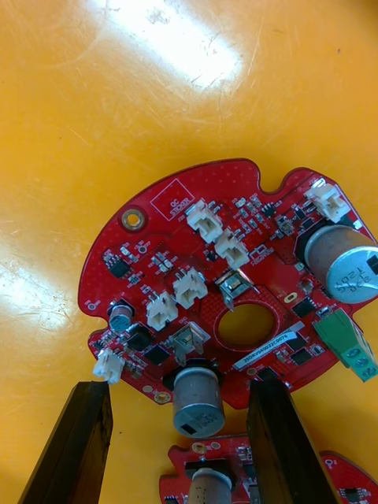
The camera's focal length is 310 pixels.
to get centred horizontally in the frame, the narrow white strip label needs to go left.
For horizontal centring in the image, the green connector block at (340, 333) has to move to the left.
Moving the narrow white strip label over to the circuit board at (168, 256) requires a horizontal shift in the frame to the left.
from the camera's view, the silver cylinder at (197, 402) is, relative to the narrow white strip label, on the left.
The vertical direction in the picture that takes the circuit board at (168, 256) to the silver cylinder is down.
